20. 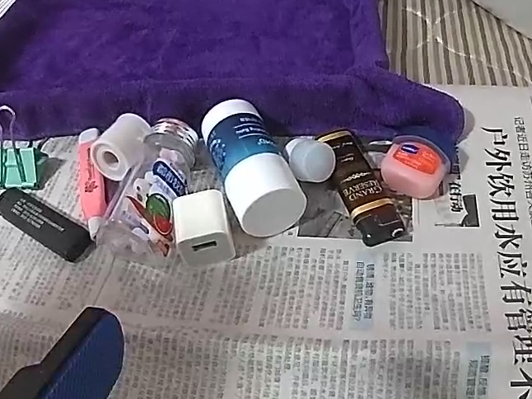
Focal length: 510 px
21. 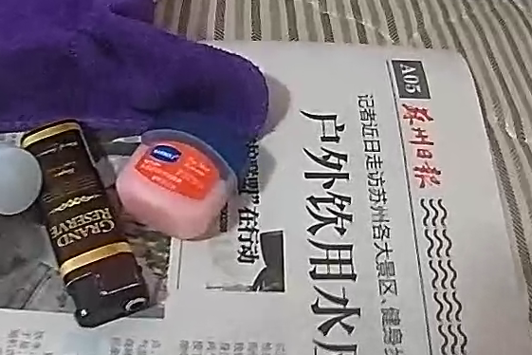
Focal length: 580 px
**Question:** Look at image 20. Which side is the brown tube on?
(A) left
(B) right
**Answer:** (B) right

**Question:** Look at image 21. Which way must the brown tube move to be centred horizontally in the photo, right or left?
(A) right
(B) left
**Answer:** (A) right

